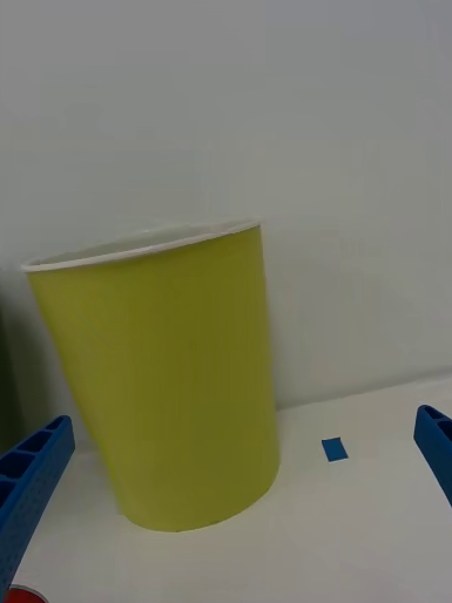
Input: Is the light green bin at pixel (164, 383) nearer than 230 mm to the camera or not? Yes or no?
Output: No.
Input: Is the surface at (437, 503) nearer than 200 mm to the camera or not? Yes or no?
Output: No.
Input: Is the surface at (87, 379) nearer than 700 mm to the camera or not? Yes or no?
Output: Yes.
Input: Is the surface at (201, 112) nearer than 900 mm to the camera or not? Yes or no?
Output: Yes.
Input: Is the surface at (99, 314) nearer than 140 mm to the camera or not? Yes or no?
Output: No.
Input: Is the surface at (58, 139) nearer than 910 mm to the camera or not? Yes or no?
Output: Yes.
